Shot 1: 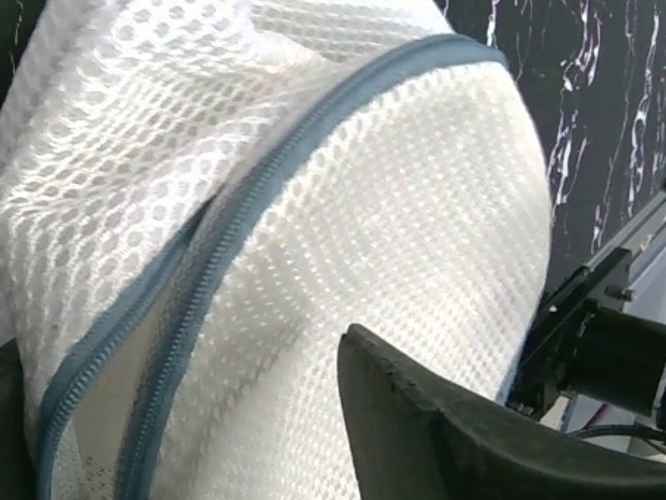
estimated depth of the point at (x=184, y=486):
129 mm.
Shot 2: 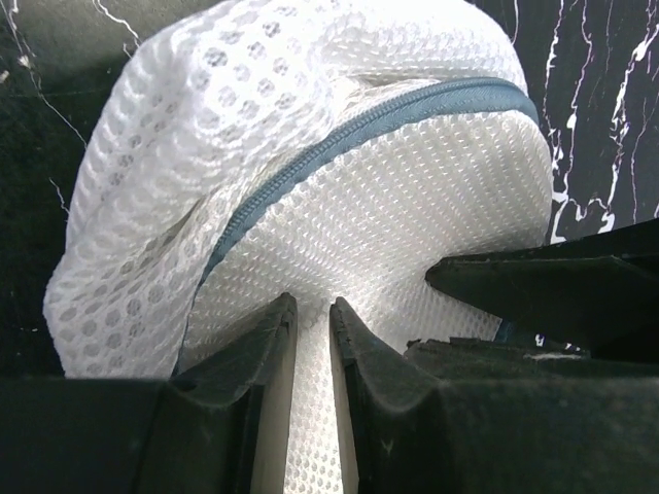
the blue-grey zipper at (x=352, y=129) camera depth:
101 mm.
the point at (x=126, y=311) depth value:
91 mm.
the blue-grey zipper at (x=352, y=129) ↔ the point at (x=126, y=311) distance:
63 mm.
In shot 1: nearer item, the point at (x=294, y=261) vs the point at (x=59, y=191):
The point at (x=59, y=191).
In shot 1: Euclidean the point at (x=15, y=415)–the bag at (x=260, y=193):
58 mm.
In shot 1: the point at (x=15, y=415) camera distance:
100 mm.
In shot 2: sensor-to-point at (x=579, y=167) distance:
229 mm.
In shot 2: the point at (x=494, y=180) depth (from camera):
143 mm.
